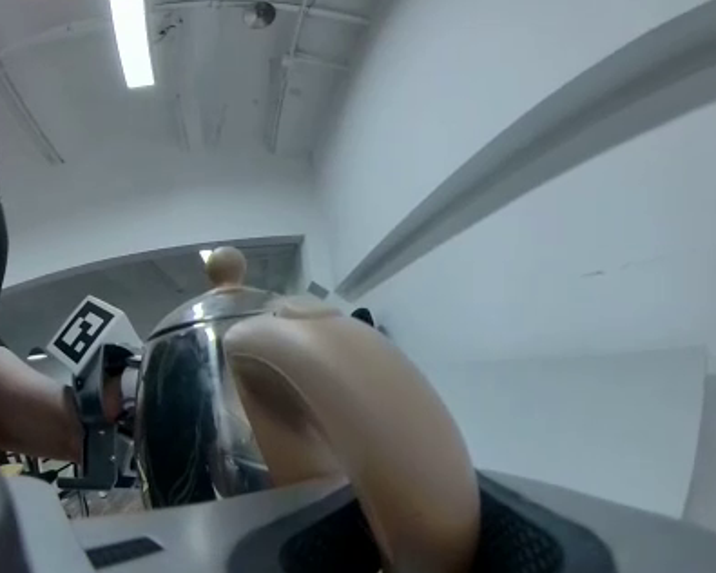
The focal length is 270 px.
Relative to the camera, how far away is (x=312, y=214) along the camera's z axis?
2883 millimetres

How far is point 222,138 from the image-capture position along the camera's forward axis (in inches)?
109.82

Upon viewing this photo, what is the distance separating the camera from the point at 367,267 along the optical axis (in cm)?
208.7

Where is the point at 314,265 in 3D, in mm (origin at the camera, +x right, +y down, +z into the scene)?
(-425, -205, 2748)

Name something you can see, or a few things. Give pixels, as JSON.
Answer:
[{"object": "tan curved handle", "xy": [410, 452]}]

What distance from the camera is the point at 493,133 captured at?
757 mm

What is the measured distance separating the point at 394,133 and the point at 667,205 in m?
1.24

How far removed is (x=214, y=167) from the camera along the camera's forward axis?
2.69m

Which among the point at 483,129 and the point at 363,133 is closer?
the point at 483,129

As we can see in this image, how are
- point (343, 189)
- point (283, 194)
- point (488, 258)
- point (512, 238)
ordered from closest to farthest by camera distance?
point (512, 238), point (488, 258), point (343, 189), point (283, 194)

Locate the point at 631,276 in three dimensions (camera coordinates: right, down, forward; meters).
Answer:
(0.706, -0.056, 0.502)

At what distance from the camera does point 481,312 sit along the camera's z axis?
42.83 inches

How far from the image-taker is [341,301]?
8.897 ft

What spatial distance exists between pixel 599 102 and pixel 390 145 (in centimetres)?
101.7

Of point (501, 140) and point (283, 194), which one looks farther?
point (283, 194)

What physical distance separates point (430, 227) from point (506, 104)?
74.5cm

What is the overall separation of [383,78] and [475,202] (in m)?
0.97

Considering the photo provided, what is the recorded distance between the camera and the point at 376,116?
1.53 m
